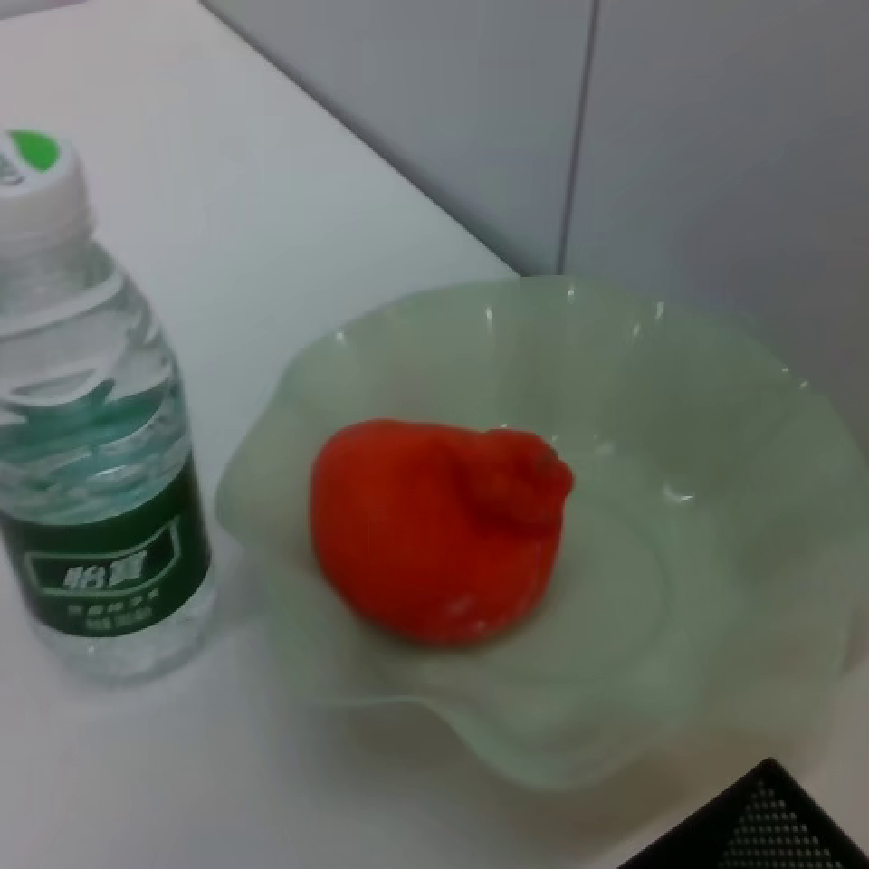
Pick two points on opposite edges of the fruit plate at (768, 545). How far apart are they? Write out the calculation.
True size ≈ 20.4 cm
Edge pixels: (264, 411), (846, 644)
Size in the image = √((846 - 264)² + (644 - 411)²) = 627 px
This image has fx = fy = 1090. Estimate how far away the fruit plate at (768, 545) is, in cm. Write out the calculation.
Depth = focal length × true size / size in the image = 1090 × 20.4 / 627 = 35.5 cm
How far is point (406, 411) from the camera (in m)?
0.42
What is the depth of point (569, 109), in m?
0.46
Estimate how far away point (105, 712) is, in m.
0.35
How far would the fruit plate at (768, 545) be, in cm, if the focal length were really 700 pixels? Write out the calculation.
Depth = focal length × true size / size in the image = 700 × 20.4 / 627 = 22.8 cm
